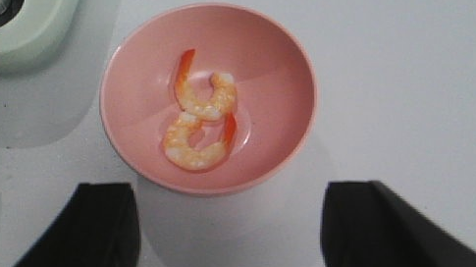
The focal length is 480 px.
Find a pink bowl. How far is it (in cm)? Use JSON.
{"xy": [236, 40], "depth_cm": 34.8}
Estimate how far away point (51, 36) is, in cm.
33.7
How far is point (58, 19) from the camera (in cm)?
33.8
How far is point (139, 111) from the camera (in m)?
0.334
